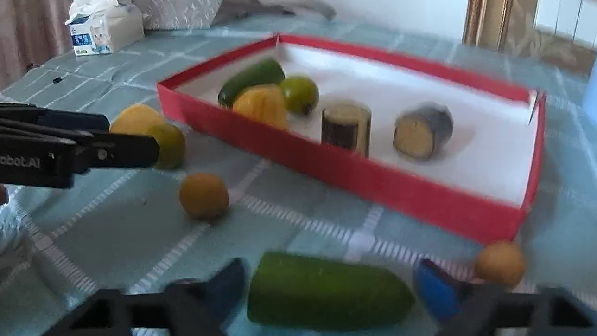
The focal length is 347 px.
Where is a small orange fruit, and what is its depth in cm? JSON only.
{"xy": [203, 196], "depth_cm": 19.2}
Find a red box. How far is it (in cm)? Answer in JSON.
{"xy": [438, 202], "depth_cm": 18.2}
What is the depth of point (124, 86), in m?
0.37
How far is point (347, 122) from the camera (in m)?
0.23
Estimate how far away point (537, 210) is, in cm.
21.4
